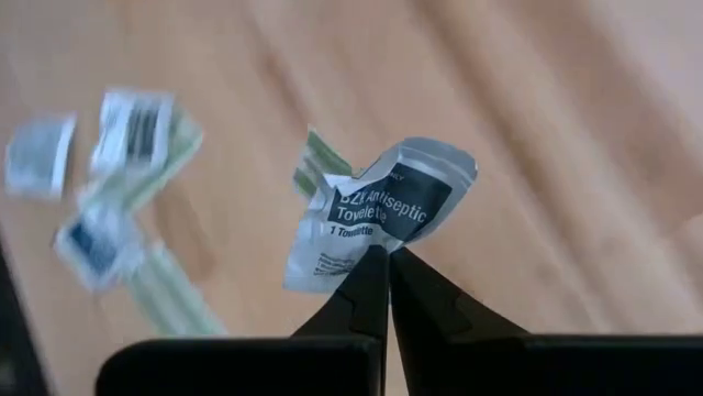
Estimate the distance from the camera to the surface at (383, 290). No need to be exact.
0.07 m
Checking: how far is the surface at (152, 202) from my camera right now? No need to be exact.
0.23 m
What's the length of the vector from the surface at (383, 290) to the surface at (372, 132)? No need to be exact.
0.15 m
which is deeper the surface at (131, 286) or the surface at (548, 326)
The surface at (131, 286)
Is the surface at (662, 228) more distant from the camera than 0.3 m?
No
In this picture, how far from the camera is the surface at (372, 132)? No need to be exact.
0.21 m
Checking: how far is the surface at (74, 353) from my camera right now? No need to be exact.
0.23 m
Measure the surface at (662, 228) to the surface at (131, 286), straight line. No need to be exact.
0.31 m
